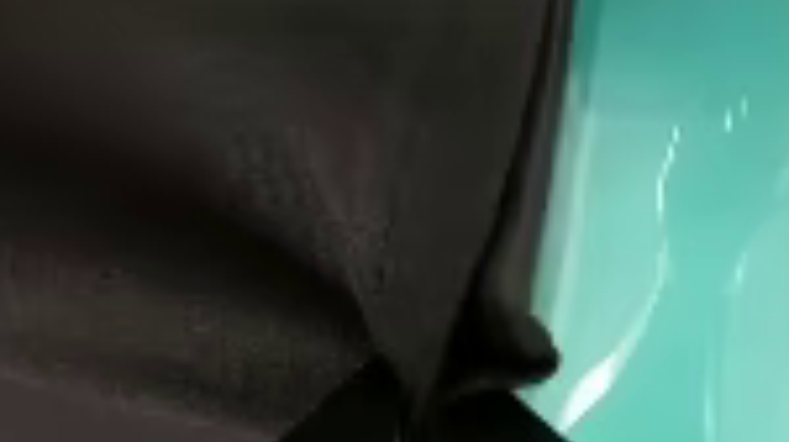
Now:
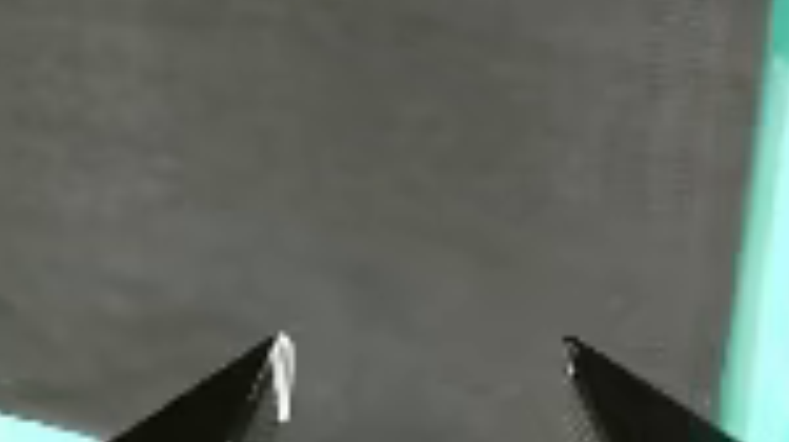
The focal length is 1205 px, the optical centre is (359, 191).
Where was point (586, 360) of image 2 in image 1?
on the gripper
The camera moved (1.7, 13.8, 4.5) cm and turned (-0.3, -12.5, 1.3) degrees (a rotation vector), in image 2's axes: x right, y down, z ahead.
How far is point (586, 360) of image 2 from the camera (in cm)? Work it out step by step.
Same point in image 1: it moves with the camera, so can't triangulate
Depth ≈ 15.3 cm
